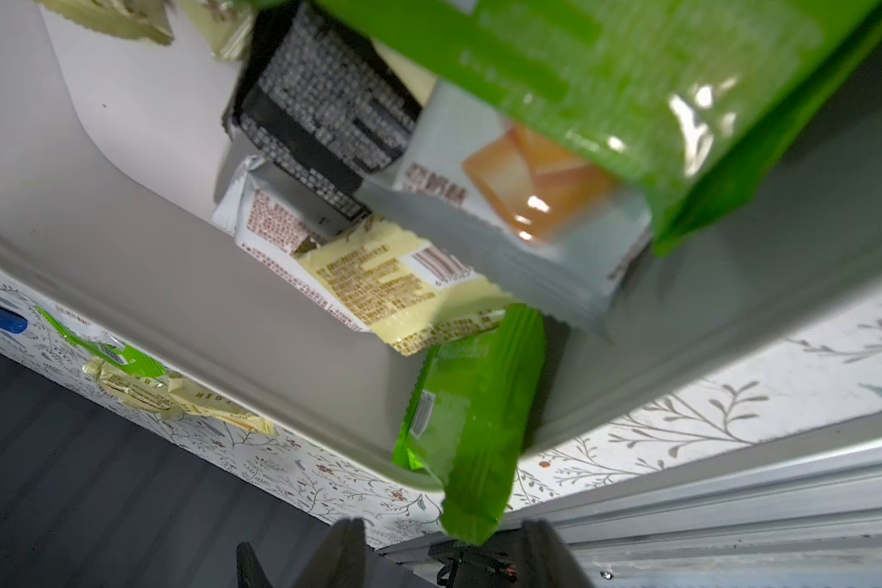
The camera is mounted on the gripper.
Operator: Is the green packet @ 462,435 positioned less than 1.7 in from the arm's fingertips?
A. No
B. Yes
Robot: B. Yes
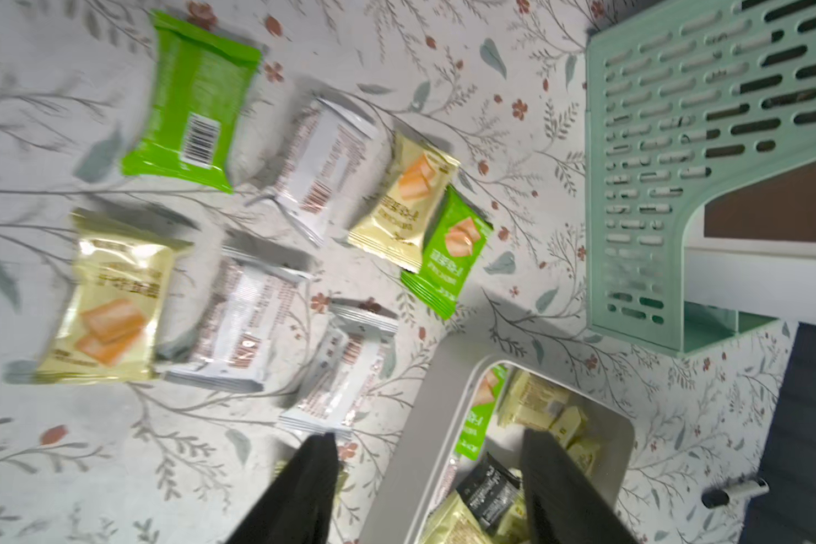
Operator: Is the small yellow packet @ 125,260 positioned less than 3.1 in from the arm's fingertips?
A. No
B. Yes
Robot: A. No
